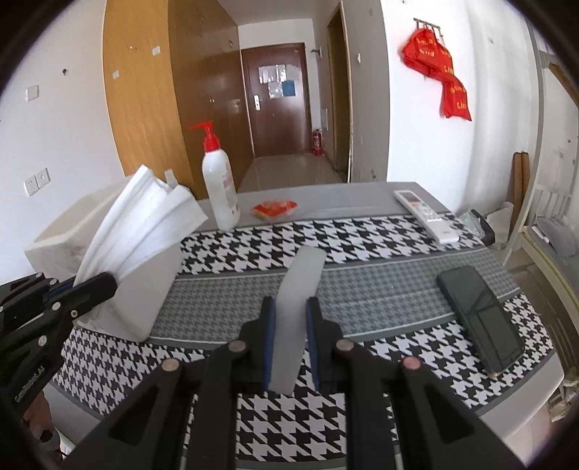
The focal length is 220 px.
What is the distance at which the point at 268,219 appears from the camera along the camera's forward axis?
0.41 metres

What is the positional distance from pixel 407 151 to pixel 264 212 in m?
1.18

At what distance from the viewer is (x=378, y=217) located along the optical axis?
389 mm

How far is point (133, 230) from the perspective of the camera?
0.384 ft

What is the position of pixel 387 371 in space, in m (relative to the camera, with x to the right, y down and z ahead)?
(0.035, 0.045, 0.065)

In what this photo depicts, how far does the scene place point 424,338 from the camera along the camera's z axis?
193 mm

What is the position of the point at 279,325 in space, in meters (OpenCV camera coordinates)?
(-0.006, 0.047, 0.124)

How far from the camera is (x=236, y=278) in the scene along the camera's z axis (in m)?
0.30

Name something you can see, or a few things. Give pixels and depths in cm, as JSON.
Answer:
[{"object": "single pale flat strip", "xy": [300, 286], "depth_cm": 13.7}, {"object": "bench", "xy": [362, 195], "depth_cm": 47.1}, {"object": "houndstooth cloth", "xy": [362, 235], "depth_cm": 35.2}]

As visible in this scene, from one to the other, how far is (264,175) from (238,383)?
117.50 inches

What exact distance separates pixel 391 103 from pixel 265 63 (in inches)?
112.85

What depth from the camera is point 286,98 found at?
303.6 centimetres

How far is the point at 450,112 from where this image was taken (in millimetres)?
885

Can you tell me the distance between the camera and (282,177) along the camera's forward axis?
2.70m

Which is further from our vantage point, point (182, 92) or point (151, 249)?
point (182, 92)

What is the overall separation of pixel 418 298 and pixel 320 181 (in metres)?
2.41

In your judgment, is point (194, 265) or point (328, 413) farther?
point (194, 265)

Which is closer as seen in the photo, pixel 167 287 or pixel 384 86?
pixel 167 287
